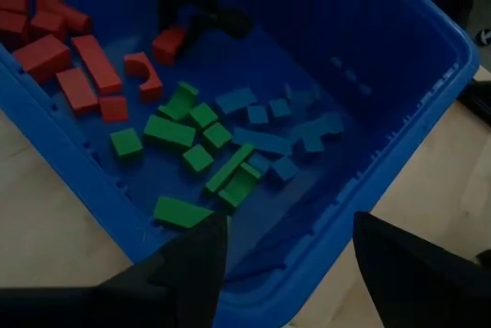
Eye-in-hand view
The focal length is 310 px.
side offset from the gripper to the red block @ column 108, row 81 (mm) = 215 left
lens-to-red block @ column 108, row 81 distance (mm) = 394
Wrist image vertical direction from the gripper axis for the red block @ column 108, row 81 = up
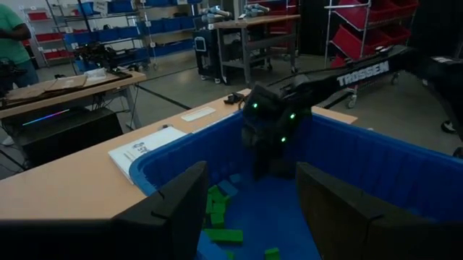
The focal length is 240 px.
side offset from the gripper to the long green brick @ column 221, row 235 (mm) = 37 left
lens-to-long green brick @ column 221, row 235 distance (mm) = 490
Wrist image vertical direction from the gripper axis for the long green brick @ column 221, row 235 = down
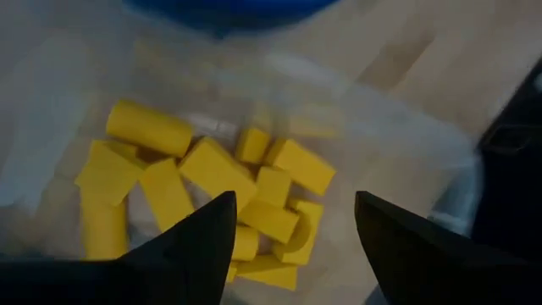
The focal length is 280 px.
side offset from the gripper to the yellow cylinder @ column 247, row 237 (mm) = 33 left
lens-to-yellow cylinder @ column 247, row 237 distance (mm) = 249
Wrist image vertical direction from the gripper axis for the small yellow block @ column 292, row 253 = down
